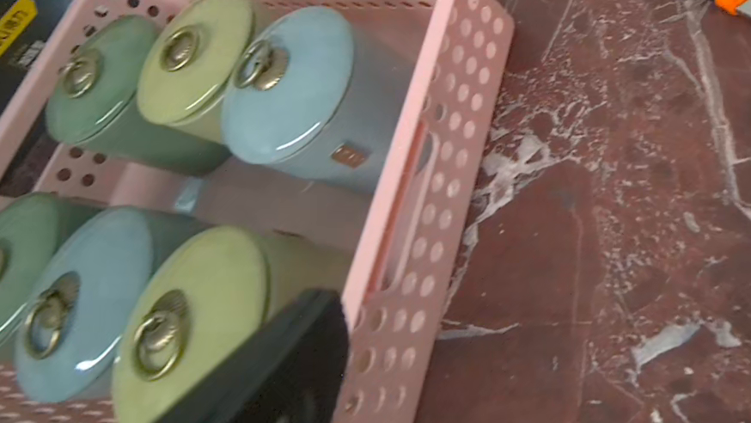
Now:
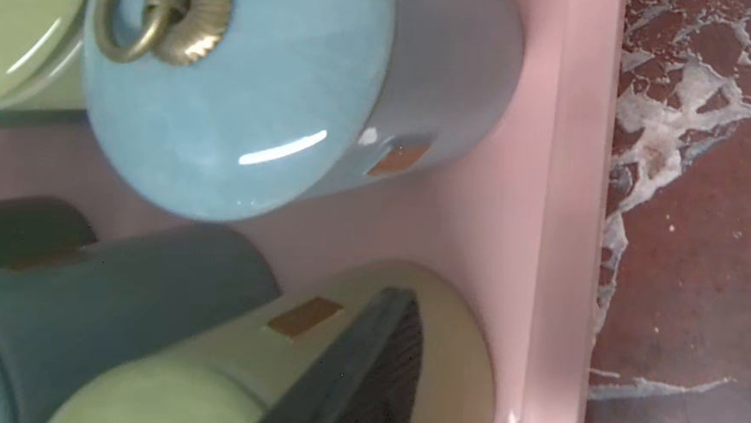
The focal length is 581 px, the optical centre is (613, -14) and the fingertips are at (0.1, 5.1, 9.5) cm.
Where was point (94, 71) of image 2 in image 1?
[228, 96]
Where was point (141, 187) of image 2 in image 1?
[235, 146]
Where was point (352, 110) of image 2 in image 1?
[324, 112]
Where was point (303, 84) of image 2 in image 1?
[307, 100]
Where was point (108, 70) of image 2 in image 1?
[234, 95]
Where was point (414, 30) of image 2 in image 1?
[361, 86]
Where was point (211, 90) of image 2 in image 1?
[270, 101]
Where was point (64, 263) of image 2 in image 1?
[186, 220]
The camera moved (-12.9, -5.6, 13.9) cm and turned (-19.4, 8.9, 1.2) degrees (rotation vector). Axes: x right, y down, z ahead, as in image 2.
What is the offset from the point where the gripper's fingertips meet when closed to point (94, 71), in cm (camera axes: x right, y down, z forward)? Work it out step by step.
Match in image 1: (228, 96)
Lens distortion: small
Corrected for the turn = (228, 96) rotated by (19.4, -8.9, -1.2) degrees = (87, -92)
Parallax in y = -92 - 71 = -163 px
Pixels from centre = -92 - (-14) = -78 px
Depth = (focal length · move down - pixels from centre · move ahead) / parallax = (581 · (-5.6) - (-78) · 13.9) / (-163) = (-3253.6 - (-1084.2)) / (-163) = -2169.4 / (-163) = 13.3 cm
Right of the camera = (x - centre x) · depth / focal length = (94 - 613) · 13.3 / 581 = -11.9 cm
Down from the camera = (y - centre y) · depth / focal length = (71 - (-14)) · 13.3 / 581 = 1.9 cm
From the fingertips = (right, down, depth) - fingertips = (-11.9, 1.9, 13.3) - (0.1, 5.1, 9.5) = (-12.0, -3.2, 3.8) cm
Is that point where the fingertips would close? no
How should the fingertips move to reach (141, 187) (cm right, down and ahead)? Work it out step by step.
Match in image 1: (235, 146)
Lens distortion: small
Corrected for the turn = (235, 146) rotated by (19.4, -8.9, -1.2) degrees = (112, -39)
Parallax in y = -39 - 187 = -226 px
Pixels from centre = -39 - (-14) = -25 px
Depth = (focal length · move down - pixels from centre · move ahead) / parallax = (581 · (-5.6) - (-25) · 13.9) / (-226) = (-3253.6 - (-347.5)) / (-226) = -2906.1 / (-226) = 12.9 cm
Right of the camera ≈ -10.5 cm
Down from the camera ≈ 4.1 cm
From the fingertips = (right, down, depth) - fingertips = (-10.5, 4.1, 12.9) - (0.1, 5.1, 9.5) = (-10.6, -1.0, 3.4) cm
Is that point where the fingertips would close? no
